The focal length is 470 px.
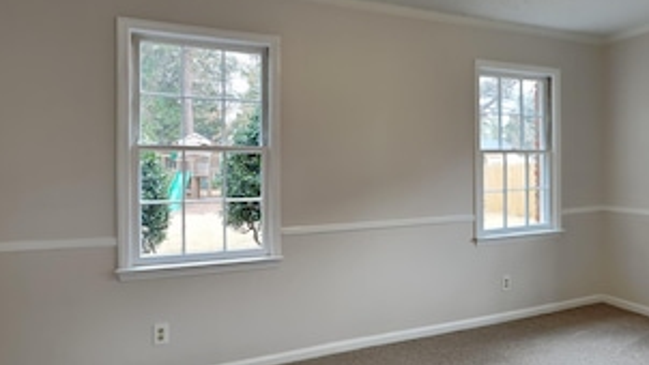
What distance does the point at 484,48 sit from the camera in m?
3.78

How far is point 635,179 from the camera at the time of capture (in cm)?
409

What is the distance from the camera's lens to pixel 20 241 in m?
2.46

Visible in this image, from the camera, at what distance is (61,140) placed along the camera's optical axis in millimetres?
2526

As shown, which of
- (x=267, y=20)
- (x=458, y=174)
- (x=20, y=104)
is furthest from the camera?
(x=458, y=174)

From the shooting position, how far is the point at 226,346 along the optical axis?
2911 mm

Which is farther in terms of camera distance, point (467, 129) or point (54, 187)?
point (467, 129)

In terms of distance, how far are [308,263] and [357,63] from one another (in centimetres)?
143

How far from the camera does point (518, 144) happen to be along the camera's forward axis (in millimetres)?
4055

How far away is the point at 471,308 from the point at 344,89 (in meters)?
2.01

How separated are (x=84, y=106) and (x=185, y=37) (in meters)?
0.71

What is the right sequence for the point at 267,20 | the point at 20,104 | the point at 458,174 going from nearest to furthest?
the point at 20,104
the point at 267,20
the point at 458,174

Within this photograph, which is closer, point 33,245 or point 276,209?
point 33,245

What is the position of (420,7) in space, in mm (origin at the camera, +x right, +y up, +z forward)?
(702, 1292, 3465)

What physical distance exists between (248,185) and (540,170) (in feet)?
8.73

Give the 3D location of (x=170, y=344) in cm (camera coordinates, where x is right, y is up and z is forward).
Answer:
(-92, -97, 277)

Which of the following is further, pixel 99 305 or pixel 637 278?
pixel 637 278

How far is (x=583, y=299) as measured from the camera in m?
4.25

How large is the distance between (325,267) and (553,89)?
2.60 meters

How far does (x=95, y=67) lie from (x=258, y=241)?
1.41 meters

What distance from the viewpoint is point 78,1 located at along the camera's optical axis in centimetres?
255

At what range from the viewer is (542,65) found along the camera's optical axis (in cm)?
403

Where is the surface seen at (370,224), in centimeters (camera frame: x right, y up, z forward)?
(33, -30, 336)
